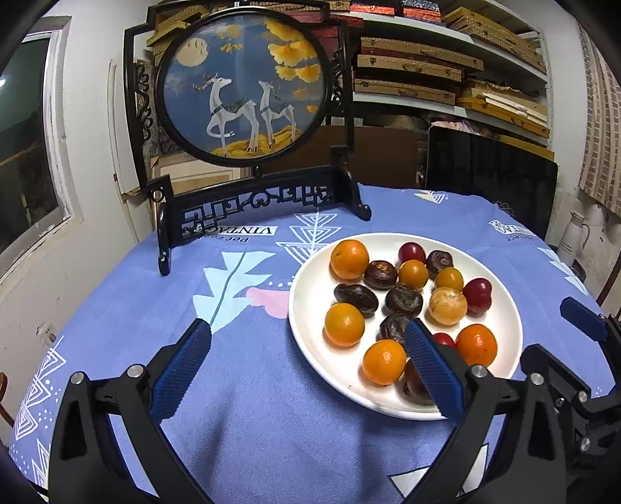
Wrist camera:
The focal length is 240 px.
* **point (x=402, y=367) depth estimate (centimeters):** 15.5
* **measured depth of point (x=262, y=406) (centimeters):** 16.2
* **3D dist point (x=485, y=104) to point (x=402, y=367) (centimeters):** 132.8
* **Euclidean distance point (x=304, y=315) to point (x=236, y=415) (centimeters):** 11.0
* **estimated depth of point (x=485, y=104) (centimeters):** 75.9
* **point (x=332, y=54) observed depth (centimeters):** 33.2
